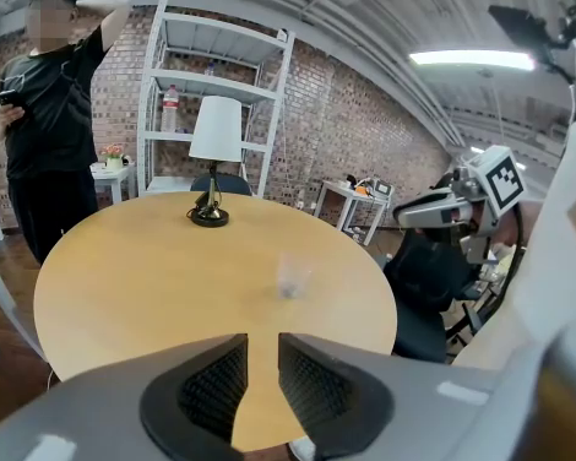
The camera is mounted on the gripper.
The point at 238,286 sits 0.354 m from the camera.
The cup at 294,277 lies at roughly 0.341 m from the camera.
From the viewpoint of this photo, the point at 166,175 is 1.601 m away.
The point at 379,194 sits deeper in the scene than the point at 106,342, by 2.400 m.
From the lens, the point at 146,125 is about 1.250 m away.
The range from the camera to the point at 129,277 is 0.278 m.
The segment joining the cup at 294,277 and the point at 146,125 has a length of 1.851 m.
